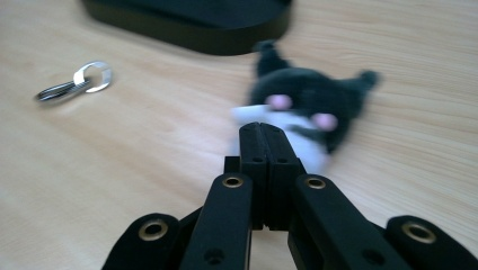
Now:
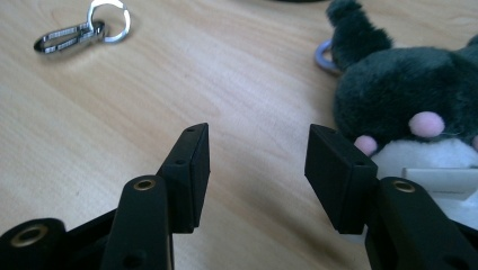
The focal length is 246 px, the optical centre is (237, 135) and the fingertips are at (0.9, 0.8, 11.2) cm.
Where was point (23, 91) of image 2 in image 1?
[23, 128]
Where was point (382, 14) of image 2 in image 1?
[293, 56]
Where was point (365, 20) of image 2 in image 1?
[276, 54]
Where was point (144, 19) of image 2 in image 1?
[121, 74]
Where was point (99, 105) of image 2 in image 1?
[82, 132]
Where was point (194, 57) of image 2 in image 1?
[155, 95]
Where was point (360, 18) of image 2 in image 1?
[272, 52]
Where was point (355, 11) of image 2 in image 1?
[269, 49]
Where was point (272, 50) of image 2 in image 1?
[213, 85]
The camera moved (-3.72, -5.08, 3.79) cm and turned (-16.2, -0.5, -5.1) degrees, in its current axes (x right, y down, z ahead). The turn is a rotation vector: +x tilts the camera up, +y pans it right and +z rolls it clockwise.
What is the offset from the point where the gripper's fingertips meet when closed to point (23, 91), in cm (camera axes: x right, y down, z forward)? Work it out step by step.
Match in image 1: (23, 128)
Lens distortion: small
Corrected for the turn = (23, 128) rotated by (16.2, 0.5, 5.1) degrees = (18, 36)
Disparity in y = 36 − 91 = -55 px
Pixels from centre = 36 − 135 = -99 px
Depth = (focal length × move down − pixels from centre × move ahead) ÷ disparity = (246 × (-5.08) − (-99) × 3.79) ÷ (-55) = (-1249.68 − (-375.21)) ÷ (-55) = -874.47 ÷ (-55) = 15.9 cm
Right of the camera ≈ -14.1 cm
Down from the camera ≈ -2.9 cm
Offset = (right, down, depth) − fingertips = (-14.1, -2.9, 15.9) − (0.9, 0.8, 11.2) = (-15.0, -3.7, 4.7) cm
Between the fingers? no
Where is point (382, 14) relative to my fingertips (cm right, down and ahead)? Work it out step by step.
Match in image 1: (293, 56)
Lens distortion: small
Corrected for the turn = (293, 56) rotated by (16.2, 0.5, 5.1) degrees = (315, -25)
Disparity in x = 315 − 382 = -67 px
Pixels from centre = 315 − 237 = 78 px
Depth = (focal length × move right − pixels from centre × move ahead) ÷ disparity = (246 × (-3.72) − 78 × 3.79) ÷ (-67) = (-915.12 − 295.62) ÷ (-67) = -1210.74 ÷ (-67) = 18.1 cm
Right of the camera ≈ 10.8 cm
Down from the camera ≈ -9.1 cm
Offset = (right, down, depth) − fingertips = (10.8, -9.1, 18.1) − (0.9, 0.8, 11.2) = (9.9, -9.9, 6.9) cm
Between the fingers? no
